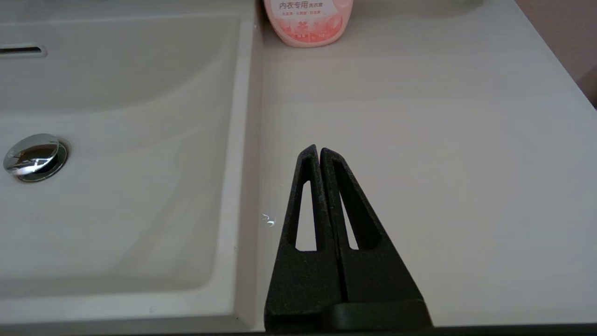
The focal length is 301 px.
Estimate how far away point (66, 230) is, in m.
0.339
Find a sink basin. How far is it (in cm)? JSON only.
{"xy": [116, 140], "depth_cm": 39.7}
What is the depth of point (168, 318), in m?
0.181
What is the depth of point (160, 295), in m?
0.185
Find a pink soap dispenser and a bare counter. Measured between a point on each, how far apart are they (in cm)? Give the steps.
Pink soap dispenser: at (305, 21), depth ≈ 36.5 cm
Bare counter: at (443, 163), depth ≈ 30.2 cm
Difference in the image plane ≈ 22.3 cm
Depth difference = 36.5 − 30.2 = 6.3 cm
Distance = √(difference in the image plane² + depth difference²) = √(22.3² + 6.3²) = 23.2 cm
